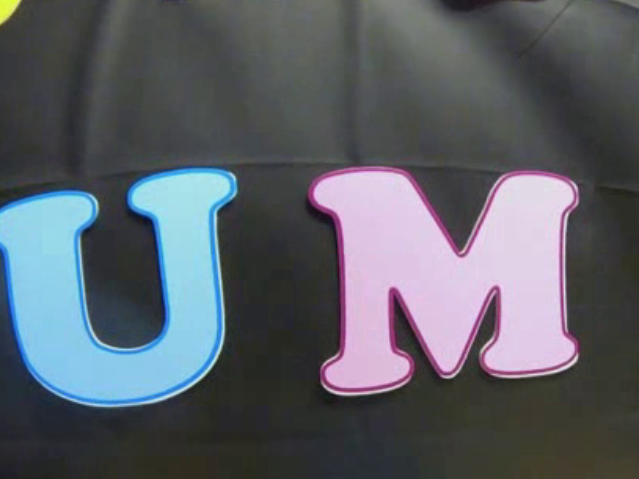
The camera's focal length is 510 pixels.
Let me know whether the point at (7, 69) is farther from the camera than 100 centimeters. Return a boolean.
false
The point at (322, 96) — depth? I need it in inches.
26.0 inches
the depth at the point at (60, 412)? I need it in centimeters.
57.0 centimeters
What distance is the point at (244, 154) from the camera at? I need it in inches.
25.1 inches
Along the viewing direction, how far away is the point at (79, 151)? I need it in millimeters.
616 millimeters
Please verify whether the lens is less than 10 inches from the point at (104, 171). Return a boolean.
false
